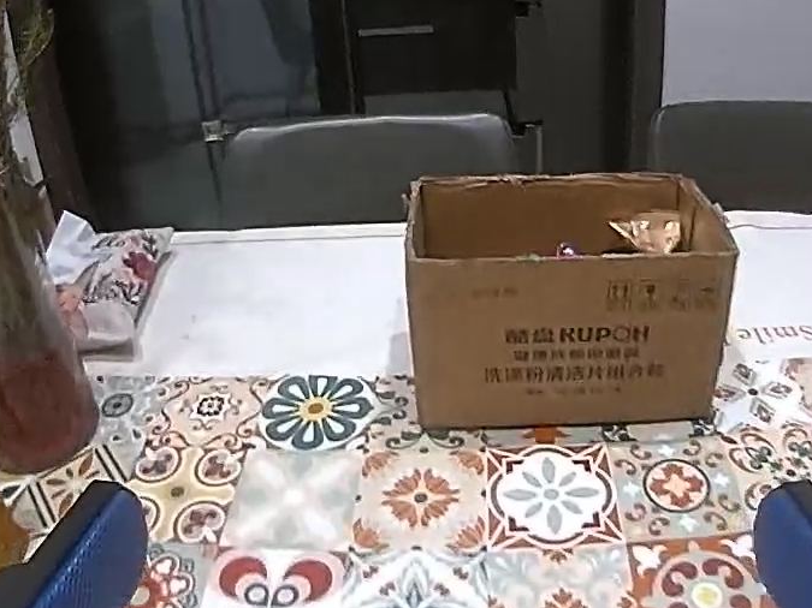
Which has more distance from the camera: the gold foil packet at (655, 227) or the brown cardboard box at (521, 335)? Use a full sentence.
Of the pair the brown cardboard box at (521, 335) and the gold foil packet at (655, 227), the one farther out is the gold foil packet.

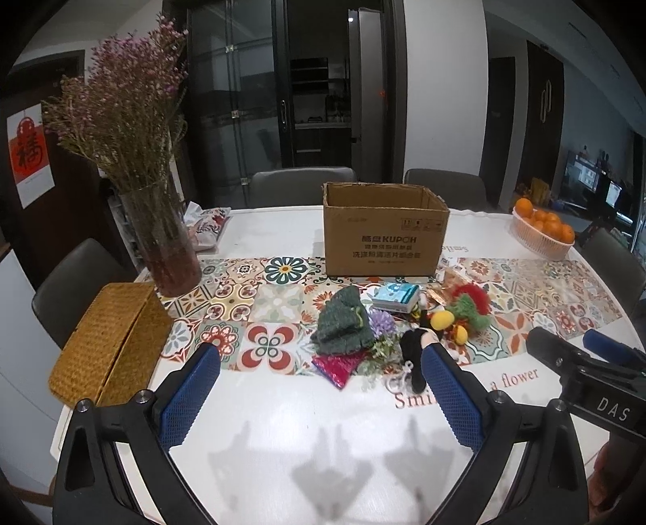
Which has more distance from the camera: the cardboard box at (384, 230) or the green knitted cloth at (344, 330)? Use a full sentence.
Of the pair the green knitted cloth at (344, 330) and the cardboard box at (384, 230), the one farther out is the cardboard box.

